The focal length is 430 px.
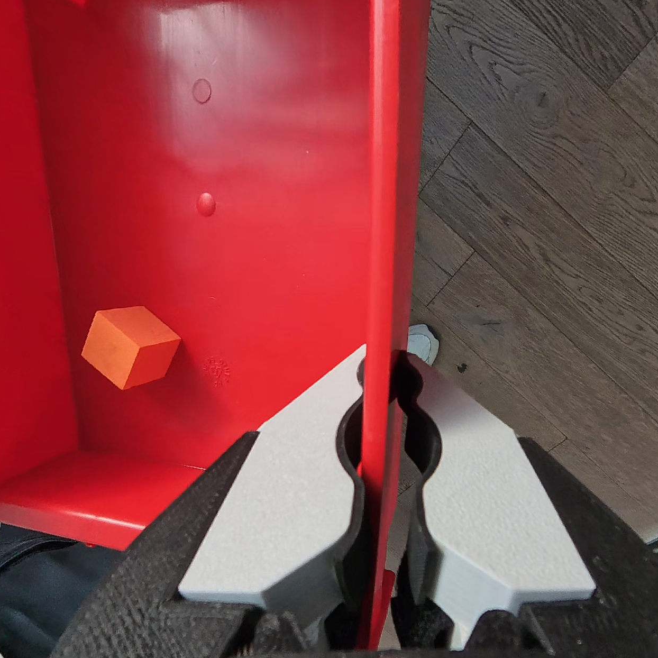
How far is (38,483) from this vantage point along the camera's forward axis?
223 millimetres

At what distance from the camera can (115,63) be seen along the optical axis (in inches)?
8.70

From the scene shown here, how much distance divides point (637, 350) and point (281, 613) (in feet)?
3.170

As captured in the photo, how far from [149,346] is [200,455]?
0.062 metres

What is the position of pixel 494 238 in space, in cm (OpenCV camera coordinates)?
(34.7, -18.0, 86.7)

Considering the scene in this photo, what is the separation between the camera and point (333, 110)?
0.621 ft

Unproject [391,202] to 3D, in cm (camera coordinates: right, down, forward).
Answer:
(1.3, -2.5, 8.9)

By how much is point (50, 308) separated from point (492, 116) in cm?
82.0

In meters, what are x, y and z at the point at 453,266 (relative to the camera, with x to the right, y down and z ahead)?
(0.278, -0.129, 0.924)

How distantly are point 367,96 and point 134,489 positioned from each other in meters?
0.204

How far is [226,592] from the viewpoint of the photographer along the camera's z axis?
6.2cm

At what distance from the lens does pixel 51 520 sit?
202 millimetres

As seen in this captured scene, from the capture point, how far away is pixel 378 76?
8.7cm

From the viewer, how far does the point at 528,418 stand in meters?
0.930

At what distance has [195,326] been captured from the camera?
0.727ft

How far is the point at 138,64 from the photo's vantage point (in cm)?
21.8
